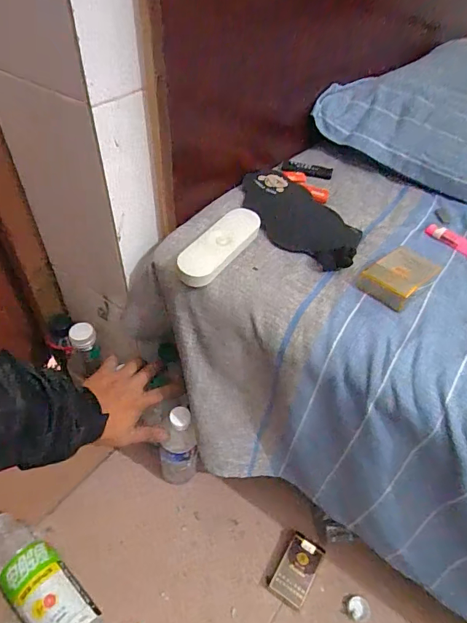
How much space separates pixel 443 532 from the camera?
0.469 meters

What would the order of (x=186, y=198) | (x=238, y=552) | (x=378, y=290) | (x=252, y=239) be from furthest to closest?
(x=238, y=552), (x=186, y=198), (x=252, y=239), (x=378, y=290)

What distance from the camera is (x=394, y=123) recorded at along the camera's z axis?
25.25 inches

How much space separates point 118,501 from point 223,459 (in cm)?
26.0

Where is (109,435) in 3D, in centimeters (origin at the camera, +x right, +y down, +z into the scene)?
(-17.0, 17.0, 57.2)

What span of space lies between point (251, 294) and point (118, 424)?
276 mm

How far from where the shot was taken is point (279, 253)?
1.666 ft

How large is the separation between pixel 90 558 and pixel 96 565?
0.016 meters

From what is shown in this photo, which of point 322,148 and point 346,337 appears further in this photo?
point 322,148

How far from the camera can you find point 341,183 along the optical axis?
620 millimetres

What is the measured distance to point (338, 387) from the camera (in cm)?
43.2

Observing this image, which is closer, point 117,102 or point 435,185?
point 117,102

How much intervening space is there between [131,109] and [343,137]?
1.199 feet

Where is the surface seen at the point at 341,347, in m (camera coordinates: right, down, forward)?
(0.109, 0.036, 0.420)

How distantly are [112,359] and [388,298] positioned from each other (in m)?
0.414

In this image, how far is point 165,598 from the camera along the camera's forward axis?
62.7 centimetres

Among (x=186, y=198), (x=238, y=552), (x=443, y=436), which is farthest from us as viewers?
(x=238, y=552)

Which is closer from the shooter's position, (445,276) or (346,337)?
(346,337)

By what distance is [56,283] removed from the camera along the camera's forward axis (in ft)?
2.332

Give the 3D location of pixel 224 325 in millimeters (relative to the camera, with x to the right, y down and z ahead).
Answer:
(-10, 16, 482)

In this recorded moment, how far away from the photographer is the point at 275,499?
708 mm

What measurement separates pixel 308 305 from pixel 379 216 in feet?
0.715

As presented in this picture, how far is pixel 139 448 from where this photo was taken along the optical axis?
0.761 m
